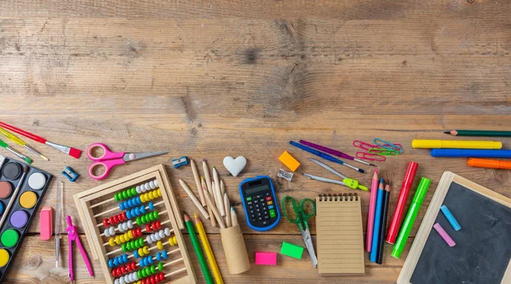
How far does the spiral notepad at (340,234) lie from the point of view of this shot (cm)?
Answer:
around 87.2 centimetres
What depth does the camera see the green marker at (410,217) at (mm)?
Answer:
around 871 millimetres
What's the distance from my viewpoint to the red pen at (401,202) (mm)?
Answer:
around 873 millimetres
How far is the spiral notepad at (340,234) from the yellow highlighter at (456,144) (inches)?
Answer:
around 9.3 inches
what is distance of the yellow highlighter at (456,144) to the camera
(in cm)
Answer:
around 88.2 centimetres
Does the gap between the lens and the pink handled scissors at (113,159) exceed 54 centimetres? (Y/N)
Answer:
Y
